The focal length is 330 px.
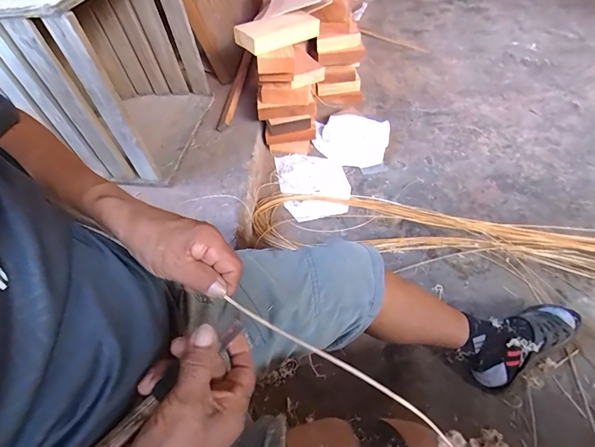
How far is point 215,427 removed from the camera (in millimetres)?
217

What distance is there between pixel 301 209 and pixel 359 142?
1.110 ft

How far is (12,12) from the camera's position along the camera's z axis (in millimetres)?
599

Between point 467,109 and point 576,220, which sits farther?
point 467,109

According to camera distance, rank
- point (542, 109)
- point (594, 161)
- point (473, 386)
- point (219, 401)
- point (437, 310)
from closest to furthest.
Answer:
point (219, 401), point (437, 310), point (473, 386), point (594, 161), point (542, 109)

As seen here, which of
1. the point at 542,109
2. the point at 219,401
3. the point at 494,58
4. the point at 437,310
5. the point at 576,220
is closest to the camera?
the point at 219,401

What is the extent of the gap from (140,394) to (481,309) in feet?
2.365

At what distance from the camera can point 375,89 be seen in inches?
51.39

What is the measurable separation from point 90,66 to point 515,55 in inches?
60.85

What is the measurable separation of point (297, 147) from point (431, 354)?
2.466 feet

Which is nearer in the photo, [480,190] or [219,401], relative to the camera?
[219,401]

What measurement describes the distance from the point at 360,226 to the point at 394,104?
0.590 m

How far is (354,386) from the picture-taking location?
2.135 feet

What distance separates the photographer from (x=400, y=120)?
1180 mm

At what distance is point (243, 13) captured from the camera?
1476 mm

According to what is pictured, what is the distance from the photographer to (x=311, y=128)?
1.081 metres

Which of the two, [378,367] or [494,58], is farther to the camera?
[494,58]

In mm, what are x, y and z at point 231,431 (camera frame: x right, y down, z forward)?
(-44, 139, 222)

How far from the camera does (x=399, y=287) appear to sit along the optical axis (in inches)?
21.00

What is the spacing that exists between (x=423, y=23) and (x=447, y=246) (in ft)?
4.349

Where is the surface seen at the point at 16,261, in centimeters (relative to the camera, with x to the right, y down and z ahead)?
(-17.1, 2.3, 20.1)

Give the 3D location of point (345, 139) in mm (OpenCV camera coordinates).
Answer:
(164, -288, 1133)

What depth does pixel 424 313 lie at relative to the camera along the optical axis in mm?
536
